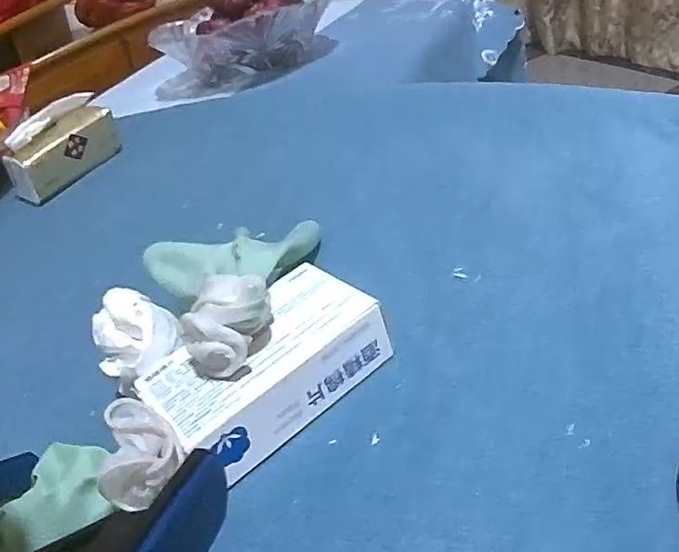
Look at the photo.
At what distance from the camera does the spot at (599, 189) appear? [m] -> 0.324m.
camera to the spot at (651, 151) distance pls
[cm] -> 34.2cm.
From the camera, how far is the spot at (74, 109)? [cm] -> 56.1cm.
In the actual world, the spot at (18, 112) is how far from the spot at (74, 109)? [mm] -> 160mm.
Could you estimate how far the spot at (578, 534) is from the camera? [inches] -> 6.5in.
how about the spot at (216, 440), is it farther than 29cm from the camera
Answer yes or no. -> No.
